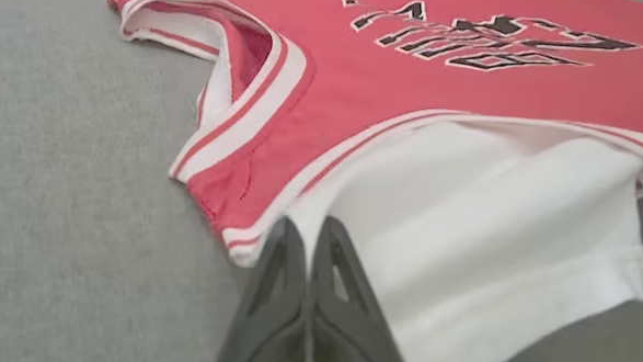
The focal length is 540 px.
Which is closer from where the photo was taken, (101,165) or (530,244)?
(530,244)

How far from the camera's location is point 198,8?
30.6 centimetres

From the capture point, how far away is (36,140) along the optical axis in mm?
229

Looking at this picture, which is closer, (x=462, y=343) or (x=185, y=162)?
(x=462, y=343)

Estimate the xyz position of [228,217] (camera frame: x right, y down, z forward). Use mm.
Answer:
(-36, 14, 202)

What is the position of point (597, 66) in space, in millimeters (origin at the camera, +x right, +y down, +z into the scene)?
(146, -61, 286)

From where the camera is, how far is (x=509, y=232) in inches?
5.40

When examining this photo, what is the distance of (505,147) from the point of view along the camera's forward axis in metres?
0.16

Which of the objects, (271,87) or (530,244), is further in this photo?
(271,87)

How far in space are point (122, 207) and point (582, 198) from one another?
16.2cm

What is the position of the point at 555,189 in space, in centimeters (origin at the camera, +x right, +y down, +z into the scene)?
(6.3, 0.2, 14.5)

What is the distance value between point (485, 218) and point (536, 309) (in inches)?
1.02

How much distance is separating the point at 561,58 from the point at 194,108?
0.20m

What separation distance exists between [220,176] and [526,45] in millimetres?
202

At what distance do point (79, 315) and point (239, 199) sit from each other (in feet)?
0.23

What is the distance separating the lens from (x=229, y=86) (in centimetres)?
26.0

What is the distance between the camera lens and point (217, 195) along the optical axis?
0.21 meters

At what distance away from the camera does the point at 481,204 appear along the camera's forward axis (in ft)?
0.47

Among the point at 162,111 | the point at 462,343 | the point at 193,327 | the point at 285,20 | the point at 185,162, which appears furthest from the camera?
the point at 285,20

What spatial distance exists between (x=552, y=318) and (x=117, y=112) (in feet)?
0.67

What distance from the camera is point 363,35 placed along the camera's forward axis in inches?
12.12

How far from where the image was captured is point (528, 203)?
0.14 meters

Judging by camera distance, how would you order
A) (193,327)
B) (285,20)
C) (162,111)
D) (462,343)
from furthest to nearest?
(285,20) > (162,111) > (193,327) > (462,343)
